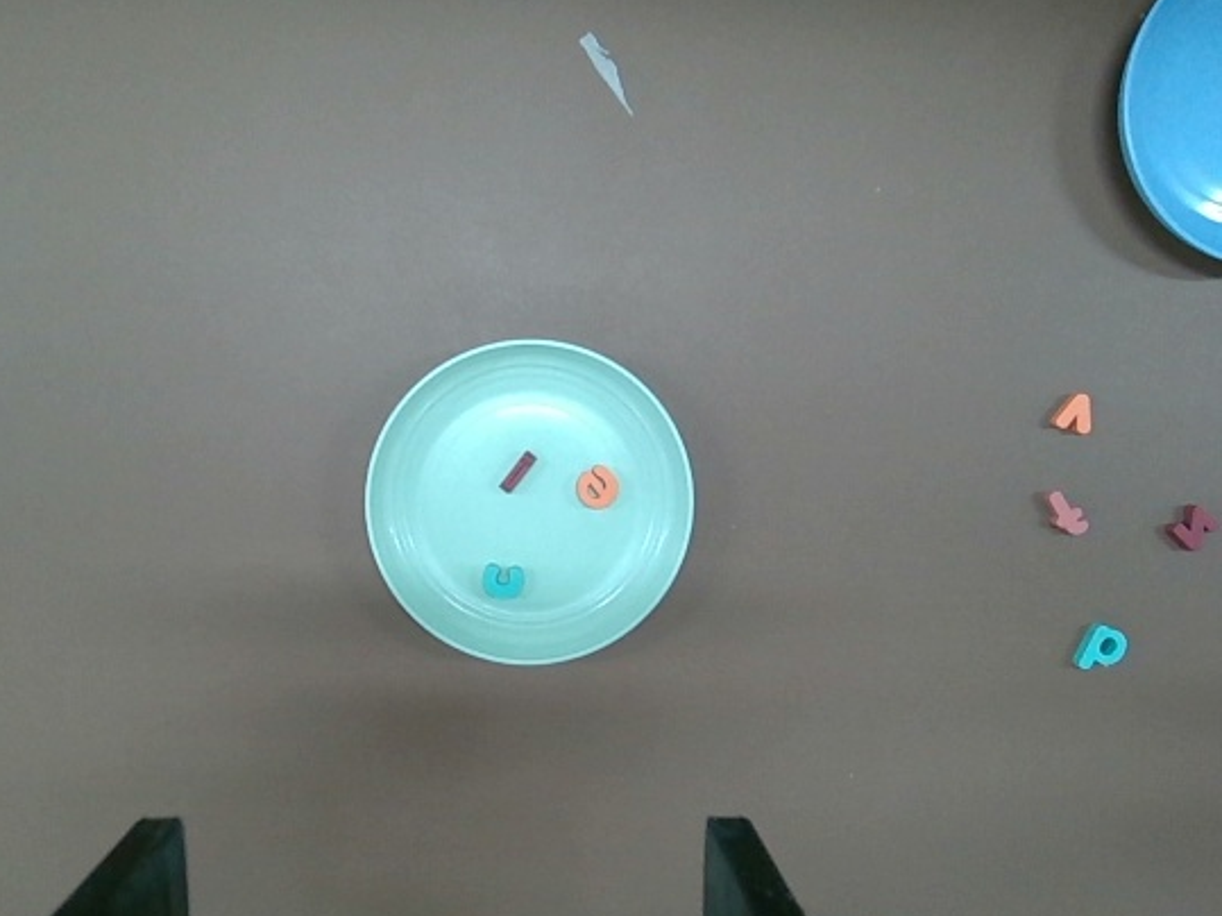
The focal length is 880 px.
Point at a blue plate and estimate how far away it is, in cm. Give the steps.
Position in the image: (524, 574)
Endpoints: (366, 502), (692, 502)
Size in the image = 692 − 366 = 326 px
True size ≈ 19.7 cm
Depth = focal length × true size / size in the image = 880 × 19.7 / 326 = 53.2 cm
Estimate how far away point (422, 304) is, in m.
0.54
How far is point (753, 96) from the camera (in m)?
0.53
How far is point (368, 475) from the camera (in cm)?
52.6
